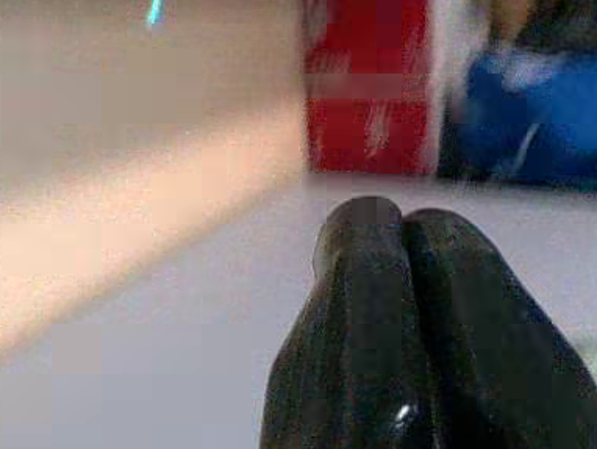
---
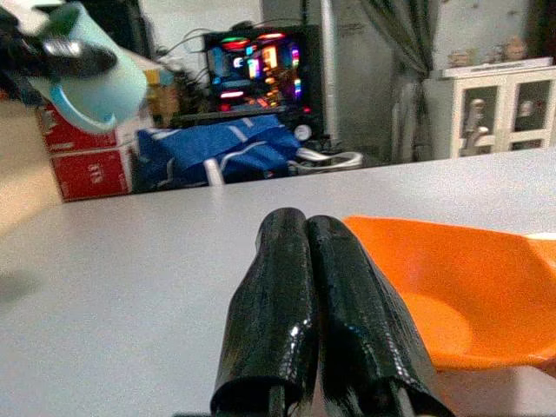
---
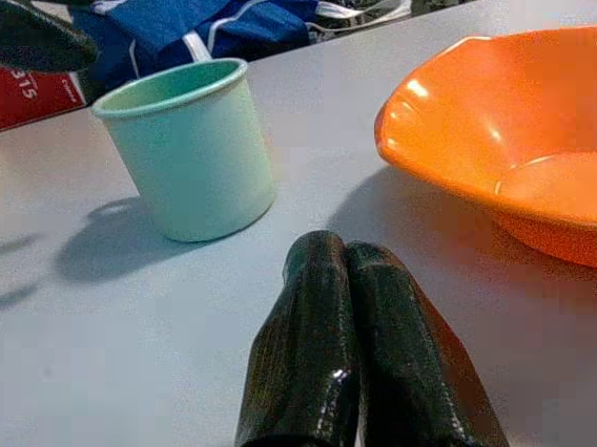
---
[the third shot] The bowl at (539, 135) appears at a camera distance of 22.1 centimeters.
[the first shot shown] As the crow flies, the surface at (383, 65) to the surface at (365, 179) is 12.8 centimeters.
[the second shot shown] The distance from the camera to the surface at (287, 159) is 83.9 centimeters.
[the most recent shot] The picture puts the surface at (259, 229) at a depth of 23.3 centimeters.
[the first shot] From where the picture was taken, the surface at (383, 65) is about 68.4 centimeters away.
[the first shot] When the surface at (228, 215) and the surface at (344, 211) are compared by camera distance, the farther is the surface at (228, 215).
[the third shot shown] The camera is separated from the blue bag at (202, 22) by 60.7 centimeters.
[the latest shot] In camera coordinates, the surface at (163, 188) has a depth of 22.3 centimeters.
